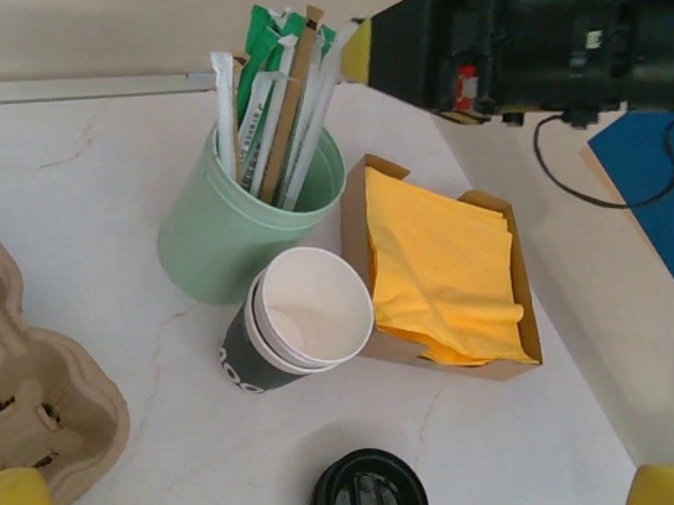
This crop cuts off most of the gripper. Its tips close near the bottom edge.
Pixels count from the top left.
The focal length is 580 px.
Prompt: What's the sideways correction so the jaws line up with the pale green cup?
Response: Left 83 mm.

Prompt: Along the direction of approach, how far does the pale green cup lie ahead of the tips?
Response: ~327 mm.

